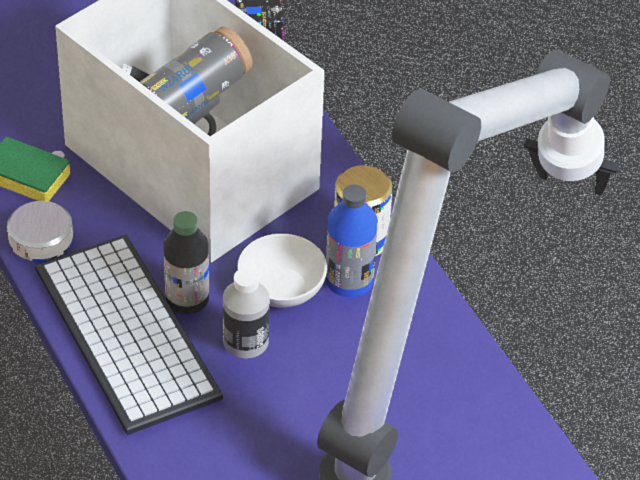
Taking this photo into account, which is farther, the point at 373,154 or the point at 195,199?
the point at 373,154

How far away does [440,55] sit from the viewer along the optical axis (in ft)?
14.677

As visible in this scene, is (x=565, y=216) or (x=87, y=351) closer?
(x=87, y=351)

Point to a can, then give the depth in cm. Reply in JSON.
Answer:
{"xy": [40, 231], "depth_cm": 280.6}

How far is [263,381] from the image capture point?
105.95 inches

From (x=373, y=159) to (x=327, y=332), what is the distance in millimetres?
1540

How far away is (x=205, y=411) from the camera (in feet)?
8.714

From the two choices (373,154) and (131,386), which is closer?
(131,386)

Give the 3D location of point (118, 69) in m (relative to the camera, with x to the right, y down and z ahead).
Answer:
(-0.259, -0.220, 2.751)

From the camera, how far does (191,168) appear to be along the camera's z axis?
273.0 centimetres

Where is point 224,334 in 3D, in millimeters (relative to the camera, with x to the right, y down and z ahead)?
(-121, 120, 2709)

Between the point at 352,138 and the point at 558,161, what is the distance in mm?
1661

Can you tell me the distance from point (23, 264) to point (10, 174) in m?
0.144

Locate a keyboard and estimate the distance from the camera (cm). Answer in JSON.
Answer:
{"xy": [128, 334], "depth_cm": 271.5}

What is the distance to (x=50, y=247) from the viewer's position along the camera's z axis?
2797 millimetres

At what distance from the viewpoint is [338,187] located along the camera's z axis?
109.19 inches

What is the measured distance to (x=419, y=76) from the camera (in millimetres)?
4428

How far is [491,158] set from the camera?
427.1cm

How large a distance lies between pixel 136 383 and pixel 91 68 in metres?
0.429
